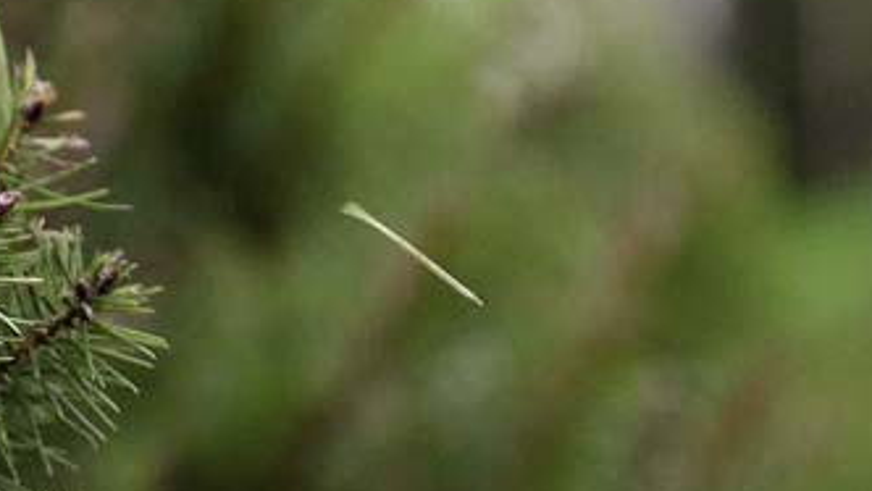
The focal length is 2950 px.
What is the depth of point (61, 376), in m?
0.509
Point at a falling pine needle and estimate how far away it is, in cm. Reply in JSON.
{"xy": [411, 250], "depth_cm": 52.7}
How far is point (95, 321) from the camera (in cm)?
50.0
